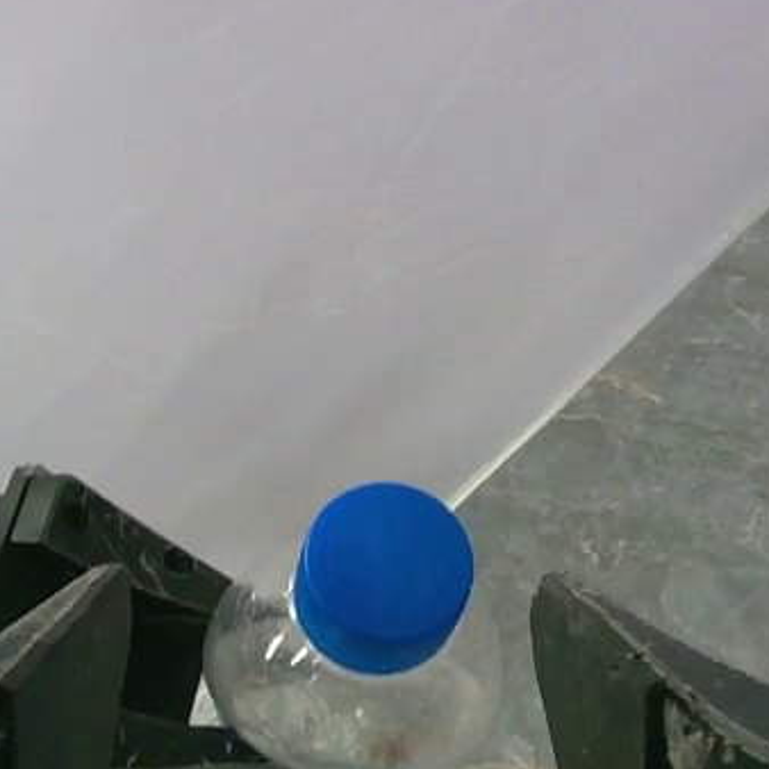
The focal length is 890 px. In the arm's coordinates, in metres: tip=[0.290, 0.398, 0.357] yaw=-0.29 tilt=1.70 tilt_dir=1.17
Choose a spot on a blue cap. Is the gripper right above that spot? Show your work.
Blue cap: pixel (383, 576)
Going straight down, the gripper lands at: (329, 588)
Error right in the image ~ 0.007 m
Error up in the image ~ 0.002 m
Image right, in the arm's axes = (cos(yaw), sin(yaw)) = (cos(-0.29), sin(-0.29)) = (0.958, -0.286)
Image up, in the arm's axes = (-sin(yaw), cos(yaw)) = (0.286, 0.958)
Move = error right * image right + error up * image up = 0.007 * (0.958, -0.286) + 0.002 * (0.286, 0.958) = (0.007, 0.000) m
New position = tip + move = (0.290, 0.398) + (0.007, 0.000) = (0.297, 0.398) m
Length of the move = sqrt(0.007**2 + 0.000**2) = 0.007 m
Lined up (within 0.02 m)? 0.007 < 0.02, so yes
